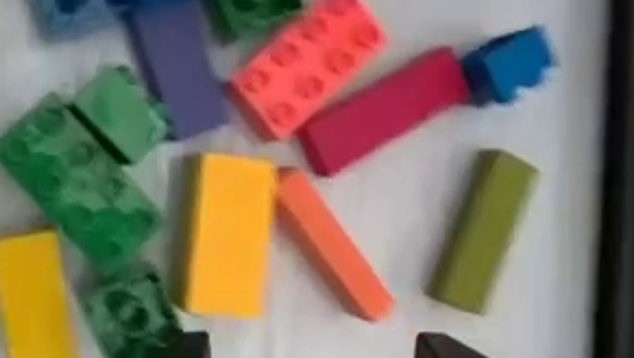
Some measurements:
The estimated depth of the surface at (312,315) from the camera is 12 inches.
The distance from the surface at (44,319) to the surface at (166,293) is 2 inches.
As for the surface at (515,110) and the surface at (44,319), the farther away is the surface at (515,110).
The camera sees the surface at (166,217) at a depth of 11 inches.
